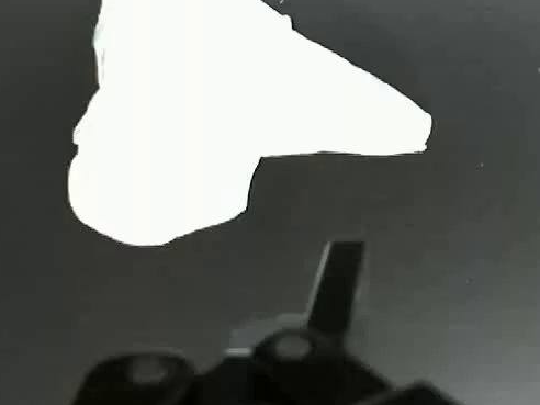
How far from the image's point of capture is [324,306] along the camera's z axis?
0.425 ft

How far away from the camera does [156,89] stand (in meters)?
0.490

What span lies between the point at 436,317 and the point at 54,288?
0.263 metres

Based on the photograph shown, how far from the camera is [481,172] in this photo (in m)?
0.505

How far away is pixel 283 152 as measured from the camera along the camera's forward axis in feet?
1.690

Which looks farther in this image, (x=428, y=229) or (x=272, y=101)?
(x=428, y=229)

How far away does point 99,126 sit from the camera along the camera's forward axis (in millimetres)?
513

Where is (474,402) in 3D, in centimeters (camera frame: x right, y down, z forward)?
(15.4, 15.2, 59.8)

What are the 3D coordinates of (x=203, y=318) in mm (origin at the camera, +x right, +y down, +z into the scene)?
(-44, 82, 589)

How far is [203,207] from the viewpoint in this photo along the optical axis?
0.538m

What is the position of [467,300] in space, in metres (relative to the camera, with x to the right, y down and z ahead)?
(0.138, 0.069, 0.554)

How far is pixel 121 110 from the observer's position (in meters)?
0.500

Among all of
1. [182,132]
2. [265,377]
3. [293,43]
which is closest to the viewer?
[265,377]

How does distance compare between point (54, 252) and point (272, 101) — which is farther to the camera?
point (54, 252)

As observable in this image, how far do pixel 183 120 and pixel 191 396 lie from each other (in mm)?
403

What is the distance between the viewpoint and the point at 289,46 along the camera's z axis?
1.550ft

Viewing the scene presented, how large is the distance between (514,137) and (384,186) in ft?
0.293

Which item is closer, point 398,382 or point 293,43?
point 293,43

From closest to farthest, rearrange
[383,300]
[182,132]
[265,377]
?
1. [265,377]
2. [182,132]
3. [383,300]

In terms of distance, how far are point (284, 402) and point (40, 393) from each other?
570 millimetres

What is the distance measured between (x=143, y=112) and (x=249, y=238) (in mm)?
111

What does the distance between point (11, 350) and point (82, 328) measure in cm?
5.6

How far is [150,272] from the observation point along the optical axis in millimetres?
576
